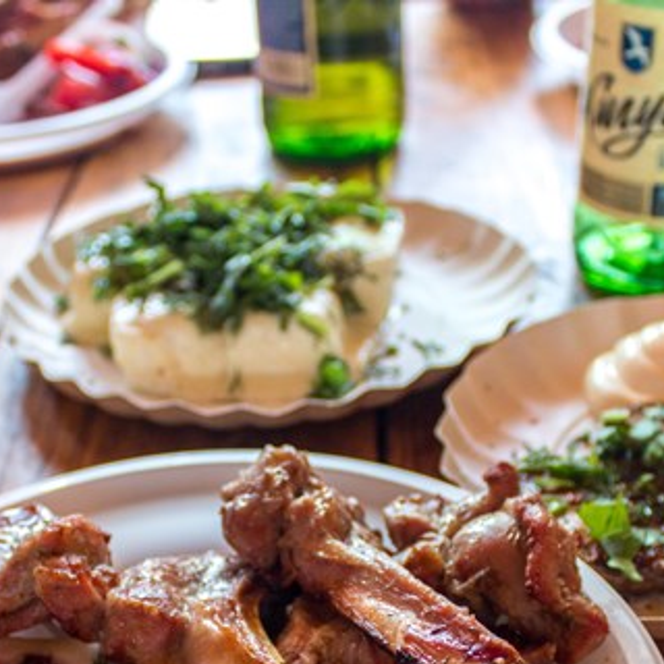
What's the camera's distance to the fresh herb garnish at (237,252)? 0.482 metres.
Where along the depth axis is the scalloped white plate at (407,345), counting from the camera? 0.482 metres.
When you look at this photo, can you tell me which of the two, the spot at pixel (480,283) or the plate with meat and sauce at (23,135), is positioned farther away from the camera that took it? The plate with meat and sauce at (23,135).
